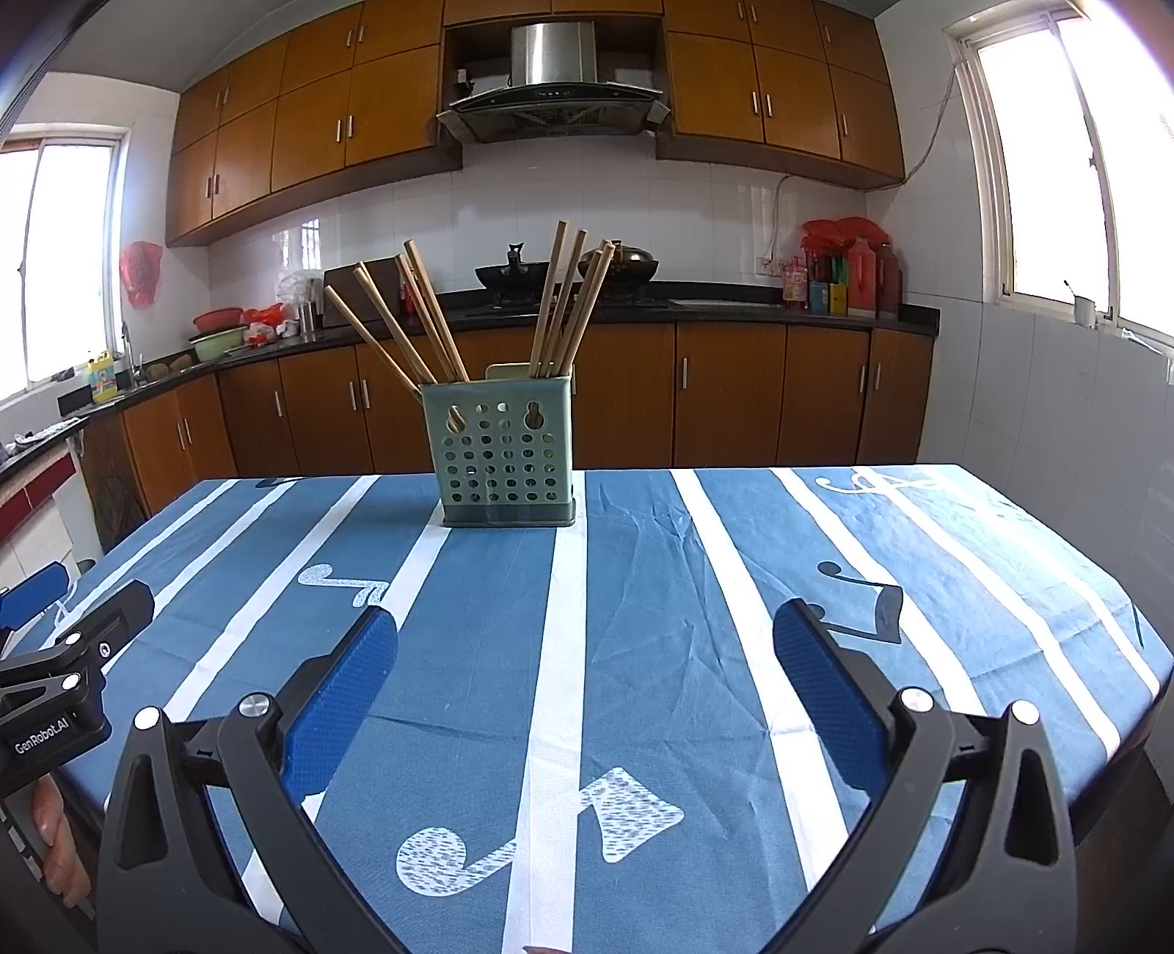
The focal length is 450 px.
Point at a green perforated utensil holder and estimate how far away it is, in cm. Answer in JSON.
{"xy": [499, 435], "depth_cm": 39.6}
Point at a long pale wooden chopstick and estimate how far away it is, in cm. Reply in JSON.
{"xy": [544, 310], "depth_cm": 32.8}
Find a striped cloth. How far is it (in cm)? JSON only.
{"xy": [585, 759], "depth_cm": 20.4}
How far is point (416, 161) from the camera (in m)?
1.485
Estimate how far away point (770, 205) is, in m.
1.770
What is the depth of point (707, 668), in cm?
26.1
